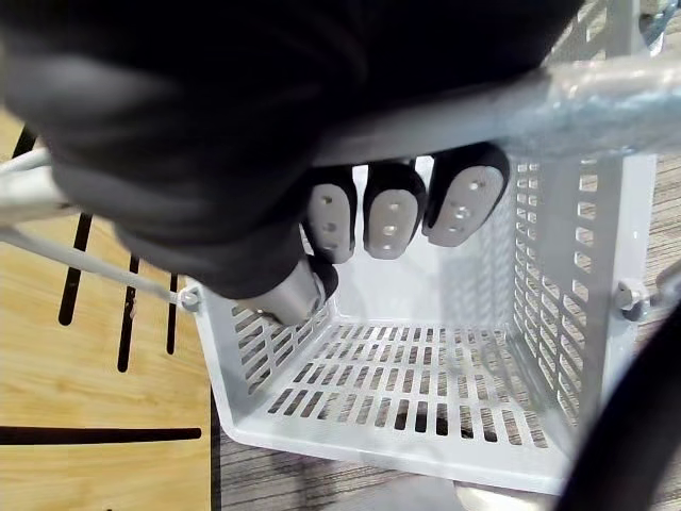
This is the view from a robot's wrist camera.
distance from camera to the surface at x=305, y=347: 35.9 cm
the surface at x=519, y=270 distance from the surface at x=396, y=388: 16.1 cm
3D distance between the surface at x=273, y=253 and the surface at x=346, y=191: 2.5 cm
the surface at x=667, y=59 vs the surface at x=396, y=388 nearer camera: the surface at x=667, y=59
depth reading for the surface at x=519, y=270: 30.5 cm
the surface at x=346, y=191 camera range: 8.4 cm
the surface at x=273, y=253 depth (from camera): 7.6 cm
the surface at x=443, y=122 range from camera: 6.7 cm
